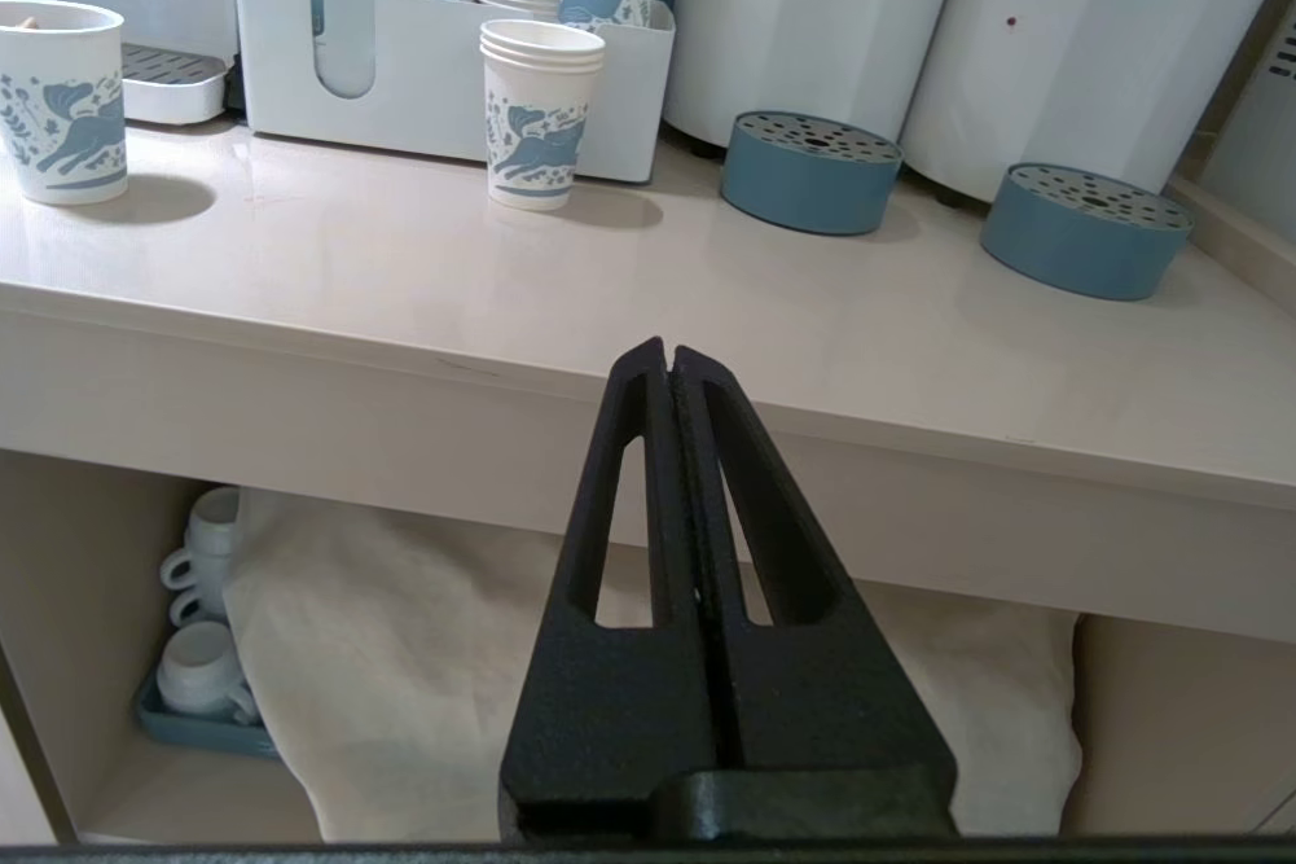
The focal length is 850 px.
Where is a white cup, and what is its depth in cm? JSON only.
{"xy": [201, 674], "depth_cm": 69.6}
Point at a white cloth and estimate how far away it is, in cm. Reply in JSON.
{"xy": [385, 600], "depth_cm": 66.9}
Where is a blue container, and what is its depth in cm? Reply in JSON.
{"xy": [1081, 231], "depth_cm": 52.8}
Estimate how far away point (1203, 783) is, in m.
0.573
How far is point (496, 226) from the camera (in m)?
0.503
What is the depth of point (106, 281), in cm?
38.7
